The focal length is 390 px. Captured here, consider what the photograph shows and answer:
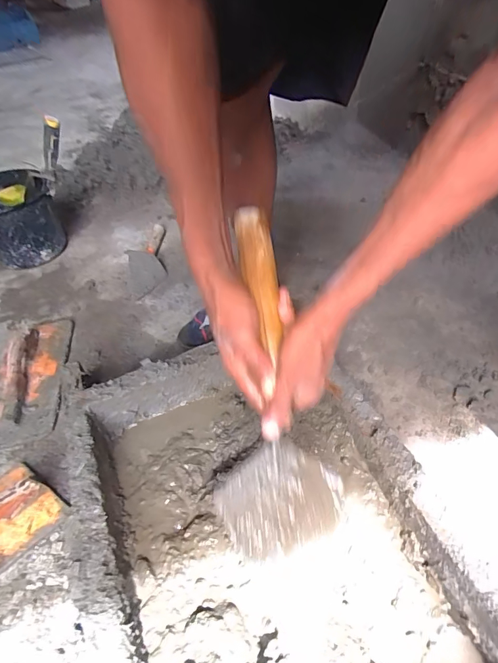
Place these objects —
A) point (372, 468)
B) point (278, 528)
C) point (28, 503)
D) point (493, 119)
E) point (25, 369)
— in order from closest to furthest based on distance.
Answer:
point (493, 119), point (278, 528), point (372, 468), point (28, 503), point (25, 369)

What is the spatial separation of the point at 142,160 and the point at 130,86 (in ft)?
3.844

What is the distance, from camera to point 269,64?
53.4 centimetres

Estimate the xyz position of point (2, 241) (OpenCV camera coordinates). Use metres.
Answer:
(-0.609, -0.200, 1.097)

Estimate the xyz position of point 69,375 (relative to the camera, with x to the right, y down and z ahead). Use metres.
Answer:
(-0.300, 0.088, 0.686)

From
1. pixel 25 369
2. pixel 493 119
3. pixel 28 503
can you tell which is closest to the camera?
pixel 493 119

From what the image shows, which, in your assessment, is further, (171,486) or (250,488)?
(171,486)

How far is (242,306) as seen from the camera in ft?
1.211

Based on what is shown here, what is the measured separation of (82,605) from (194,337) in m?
0.542

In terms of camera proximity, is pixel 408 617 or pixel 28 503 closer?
pixel 408 617

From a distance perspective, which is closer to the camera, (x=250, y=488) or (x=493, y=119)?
(x=493, y=119)

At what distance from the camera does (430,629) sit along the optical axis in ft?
1.301

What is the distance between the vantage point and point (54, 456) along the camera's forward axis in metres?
0.703

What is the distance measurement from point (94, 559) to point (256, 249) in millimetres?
404

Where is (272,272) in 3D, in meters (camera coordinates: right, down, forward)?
(0.026, -0.050, 0.395)

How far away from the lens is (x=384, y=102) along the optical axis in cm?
145.0

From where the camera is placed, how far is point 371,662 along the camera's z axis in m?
0.379

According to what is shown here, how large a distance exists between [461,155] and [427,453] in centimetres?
47.5

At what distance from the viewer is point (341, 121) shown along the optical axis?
1630mm

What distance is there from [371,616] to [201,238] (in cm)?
48.2

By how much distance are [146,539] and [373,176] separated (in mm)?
1231

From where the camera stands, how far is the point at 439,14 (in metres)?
1.133

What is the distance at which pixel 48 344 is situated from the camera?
922mm
